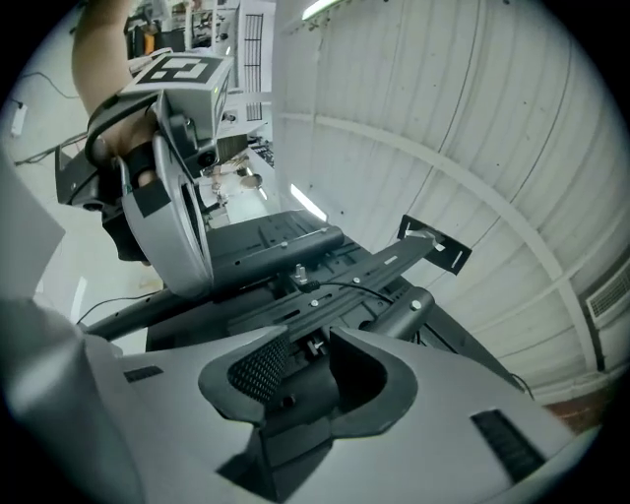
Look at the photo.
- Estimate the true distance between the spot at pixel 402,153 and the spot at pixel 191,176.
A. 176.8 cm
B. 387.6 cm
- A.
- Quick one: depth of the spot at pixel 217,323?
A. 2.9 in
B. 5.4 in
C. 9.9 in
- C.
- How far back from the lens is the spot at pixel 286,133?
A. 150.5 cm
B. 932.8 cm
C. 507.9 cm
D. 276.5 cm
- D.
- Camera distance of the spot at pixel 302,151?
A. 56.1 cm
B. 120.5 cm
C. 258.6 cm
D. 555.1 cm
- C.
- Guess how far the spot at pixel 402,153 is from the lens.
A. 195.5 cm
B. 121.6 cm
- B.
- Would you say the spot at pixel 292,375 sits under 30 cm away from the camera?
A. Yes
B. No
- A.
